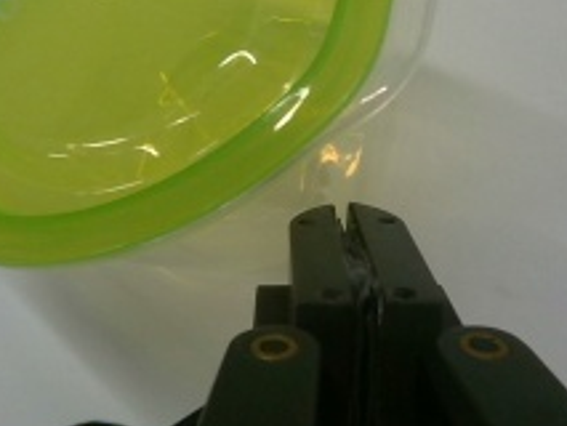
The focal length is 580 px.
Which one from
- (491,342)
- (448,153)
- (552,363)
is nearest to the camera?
(491,342)

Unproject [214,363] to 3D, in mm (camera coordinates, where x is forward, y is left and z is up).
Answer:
(128, 15, -33)

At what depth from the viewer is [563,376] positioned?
10.7 centimetres

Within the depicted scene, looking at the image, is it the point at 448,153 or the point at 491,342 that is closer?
the point at 491,342

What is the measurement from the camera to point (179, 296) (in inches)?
5.60

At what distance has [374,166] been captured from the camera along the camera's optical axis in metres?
0.131

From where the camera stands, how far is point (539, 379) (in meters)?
0.064

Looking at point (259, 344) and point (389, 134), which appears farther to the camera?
point (389, 134)

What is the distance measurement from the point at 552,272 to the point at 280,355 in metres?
0.070

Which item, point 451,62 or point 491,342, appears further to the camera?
point 451,62

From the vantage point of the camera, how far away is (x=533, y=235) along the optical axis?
11.8 centimetres

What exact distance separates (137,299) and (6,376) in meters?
0.043

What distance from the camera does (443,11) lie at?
144mm

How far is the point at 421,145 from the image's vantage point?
13.4 cm

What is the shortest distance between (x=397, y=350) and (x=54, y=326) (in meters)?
0.110

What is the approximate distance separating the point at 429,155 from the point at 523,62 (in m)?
0.030

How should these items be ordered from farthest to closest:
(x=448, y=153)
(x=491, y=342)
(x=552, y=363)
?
(x=448, y=153)
(x=552, y=363)
(x=491, y=342)

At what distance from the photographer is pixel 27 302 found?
16.1cm

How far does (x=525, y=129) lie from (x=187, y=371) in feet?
0.306

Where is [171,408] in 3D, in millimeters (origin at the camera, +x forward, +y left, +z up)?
(129, 25, -44)

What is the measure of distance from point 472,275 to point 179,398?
0.069 metres

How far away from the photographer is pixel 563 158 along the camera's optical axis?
0.121m

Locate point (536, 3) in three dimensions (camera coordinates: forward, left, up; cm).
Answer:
(13.6, -6.0, 4.9)
